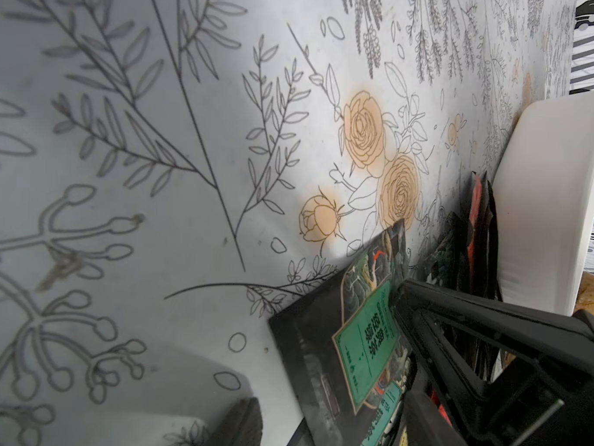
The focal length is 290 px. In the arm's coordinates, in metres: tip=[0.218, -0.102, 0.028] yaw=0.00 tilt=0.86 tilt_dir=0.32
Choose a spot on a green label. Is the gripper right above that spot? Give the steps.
Green label: at (367, 336)
Going straight down, the gripper lands at: (289, 380)
Gap right in the image ≈ 0.045 m
Gap up in the image ≈ -0.001 m
Image right, in the arm's axes = (cos(yaw), sin(yaw)) = (cos(0.00), sin(0.00)) = (1.000, 0.000)
Image up, in the arm's axes = (-sin(yaw), cos(yaw)) = (0.000, 1.000)
Move = gap right · image right + gap up · image up = 0.045 · (1.000, 0.000) + (-0.001) · (0.000, 1.000) = (0.045, -0.001) m
Target = tip + move = (0.218, -0.102) + (0.045, -0.001) = (0.263, -0.103) m
Distance to move = √(0.045² + (-0.001)²) = 0.045 m
Lined up (within 0.02 m)? 0.045 ≥ 0.02, so no
